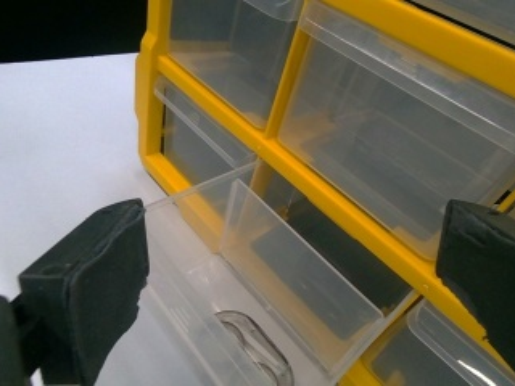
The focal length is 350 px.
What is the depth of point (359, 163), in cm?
18.1
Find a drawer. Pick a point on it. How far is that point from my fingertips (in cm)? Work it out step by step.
Where the fingertips would meet: at (289, 213), depth ≈ 11.2 cm
Drawer: at (407, 132), depth ≈ 15.7 cm
Ahead = object depth - fingertip depth = 15.7 - 11.2 = 4.5 cm
Right of the fingertips ≈ 5.7 cm
Down from the fingertips ≈ -3.4 cm
Straight-line distance = √(ahead² + right² + down²) = √(4.5² + 5.7² + (-3.4)²) = 8.0 cm
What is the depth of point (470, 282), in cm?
8.4
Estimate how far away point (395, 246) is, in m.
0.178
